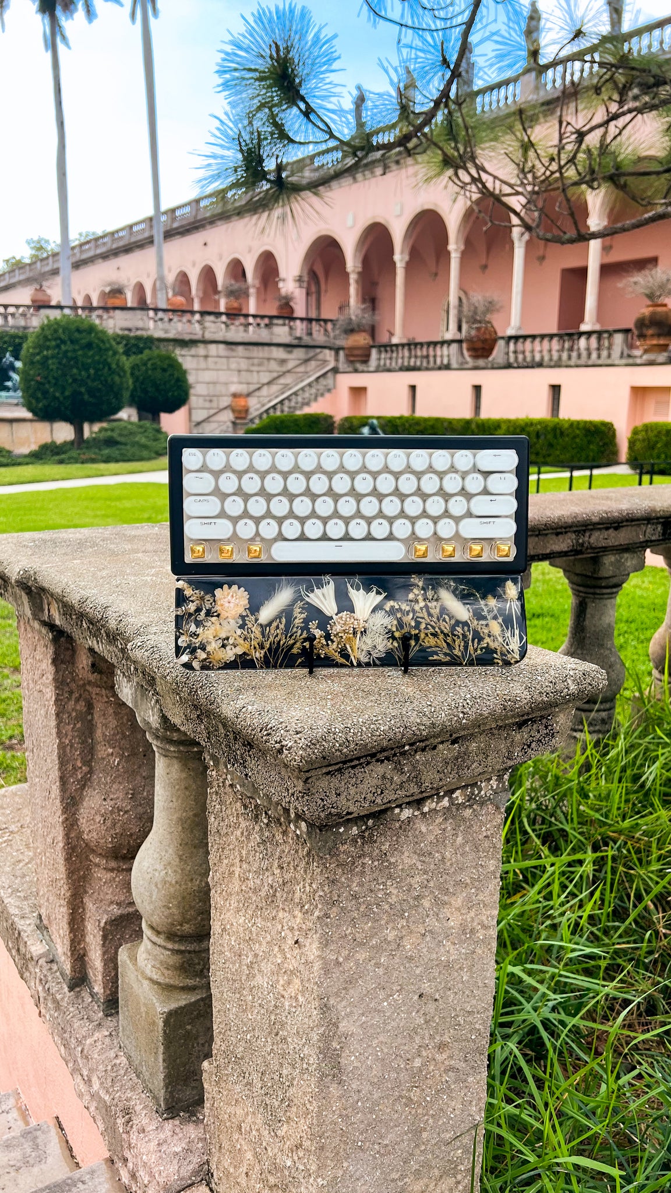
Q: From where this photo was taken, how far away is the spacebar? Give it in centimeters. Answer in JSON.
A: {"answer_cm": 101.6}
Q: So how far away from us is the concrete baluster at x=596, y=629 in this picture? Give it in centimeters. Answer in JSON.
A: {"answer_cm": 209.0}
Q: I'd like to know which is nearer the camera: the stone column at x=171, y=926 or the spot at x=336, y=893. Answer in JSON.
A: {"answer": "spot at x=336, y=893"}
